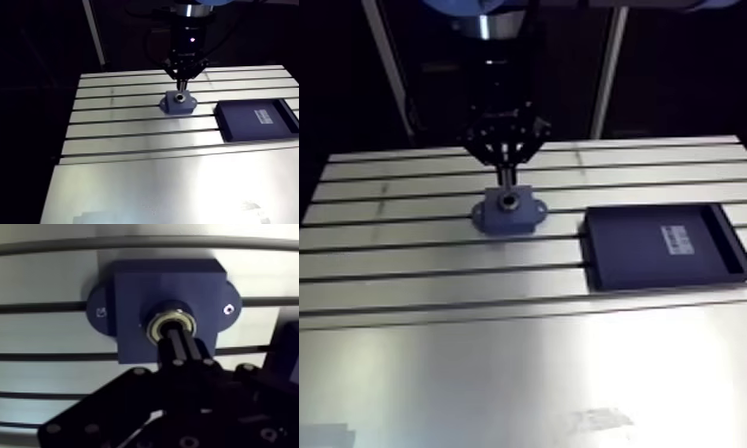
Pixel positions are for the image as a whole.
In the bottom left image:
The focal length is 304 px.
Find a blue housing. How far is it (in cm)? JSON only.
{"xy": [140, 291], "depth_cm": 19.8}
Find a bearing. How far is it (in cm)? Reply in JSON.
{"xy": [156, 329], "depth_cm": 20.0}
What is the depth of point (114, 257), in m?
0.21
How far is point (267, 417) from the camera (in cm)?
8.8
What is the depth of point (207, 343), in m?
0.22
